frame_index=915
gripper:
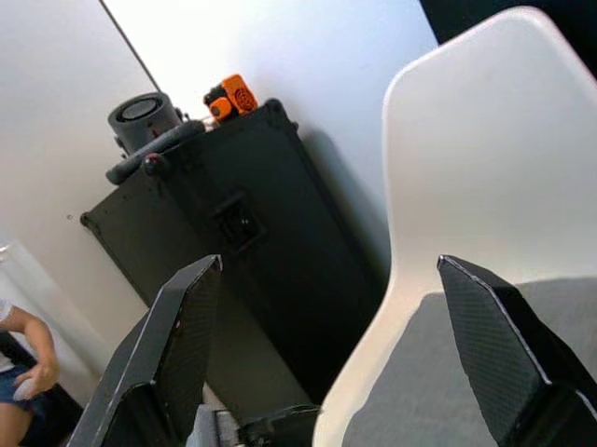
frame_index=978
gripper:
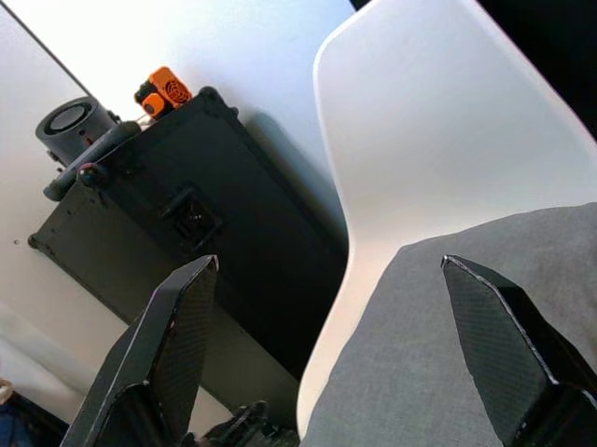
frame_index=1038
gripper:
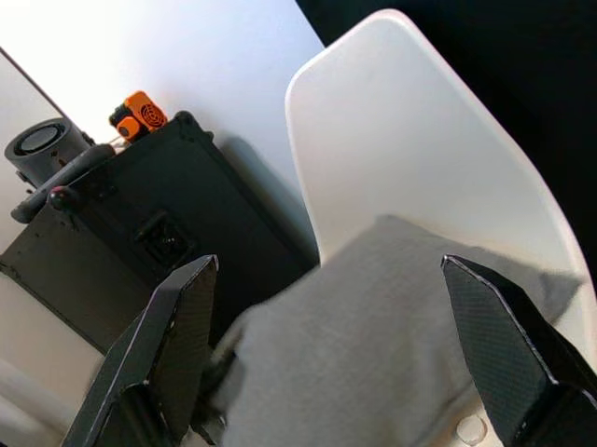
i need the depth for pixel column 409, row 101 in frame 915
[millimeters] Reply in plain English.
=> The distance from the camera to pixel column 409, row 101 in frame 915 is 512 millimetres.
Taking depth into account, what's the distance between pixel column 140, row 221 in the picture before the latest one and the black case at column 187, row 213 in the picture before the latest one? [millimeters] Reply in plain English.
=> Pixel column 140, row 221 in the picture before the latest one and the black case at column 187, row 213 in the picture before the latest one sit about 88 millimetres from each other.
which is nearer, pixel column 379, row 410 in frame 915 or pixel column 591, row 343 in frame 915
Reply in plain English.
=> Between pixel column 379, row 410 in frame 915 and pixel column 591, row 343 in frame 915, the one that comes first in depth is pixel column 591, row 343 in frame 915.
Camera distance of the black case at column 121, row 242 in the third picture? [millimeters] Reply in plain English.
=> Relative to the camera, the black case at column 121, row 242 in the third picture sits at a depth of 609 millimetres.
